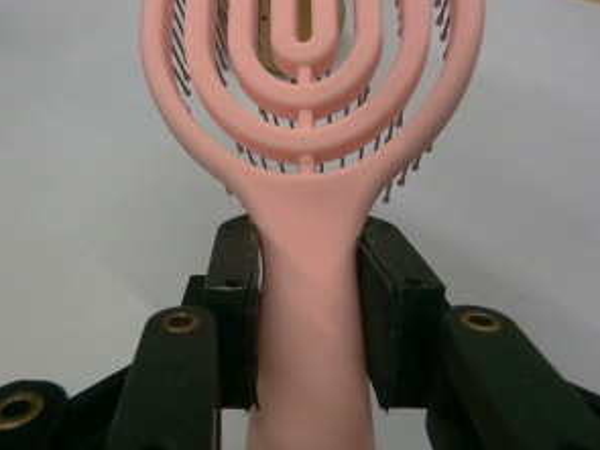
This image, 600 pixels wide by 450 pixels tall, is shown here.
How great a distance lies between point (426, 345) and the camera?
74mm

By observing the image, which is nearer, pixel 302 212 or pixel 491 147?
pixel 302 212

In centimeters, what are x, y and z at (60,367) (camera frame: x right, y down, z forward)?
(-9.9, 5.9, 17.4)

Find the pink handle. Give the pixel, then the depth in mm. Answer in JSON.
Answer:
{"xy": [308, 286], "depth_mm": 85}

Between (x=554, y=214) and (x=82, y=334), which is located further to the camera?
(x=554, y=214)

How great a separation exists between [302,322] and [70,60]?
29.7 centimetres

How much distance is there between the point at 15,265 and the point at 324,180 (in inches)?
7.27

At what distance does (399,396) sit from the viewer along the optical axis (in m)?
0.077

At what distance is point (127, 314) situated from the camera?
0.186 metres

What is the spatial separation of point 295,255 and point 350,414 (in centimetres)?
3.0

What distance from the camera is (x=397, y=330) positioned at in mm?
73

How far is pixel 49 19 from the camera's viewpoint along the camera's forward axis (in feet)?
1.069

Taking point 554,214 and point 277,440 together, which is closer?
point 277,440

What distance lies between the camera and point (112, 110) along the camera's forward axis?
26.1cm

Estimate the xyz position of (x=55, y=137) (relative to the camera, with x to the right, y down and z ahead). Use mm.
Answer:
(-145, -52, 251)

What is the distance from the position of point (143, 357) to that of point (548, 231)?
0.193 meters

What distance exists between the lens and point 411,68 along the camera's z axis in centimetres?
8.6

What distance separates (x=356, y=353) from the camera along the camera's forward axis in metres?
0.083
